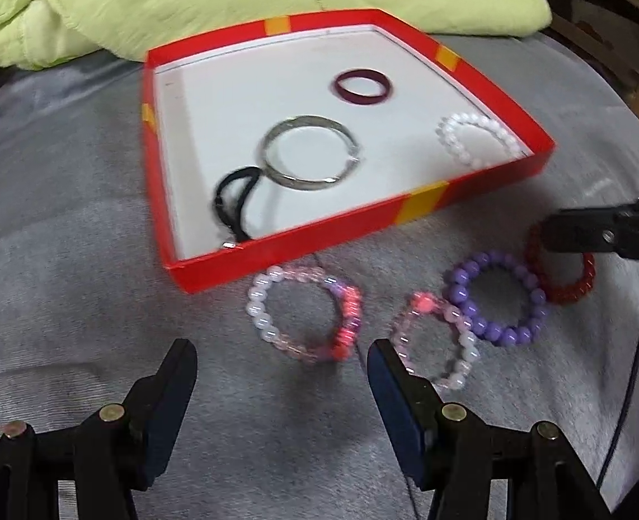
<question>quick check: the red box at (475, 83) or point (314, 473) closer to cam?</question>
<answer>Point (314, 473).</answer>
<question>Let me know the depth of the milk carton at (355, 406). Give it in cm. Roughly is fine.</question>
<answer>No milk carton in this image.</answer>
<question>Depth estimate for the grey blanket at (28, 321), please. Give it in cm. Roughly is fine.</question>
<answer>15 centimetres.</answer>
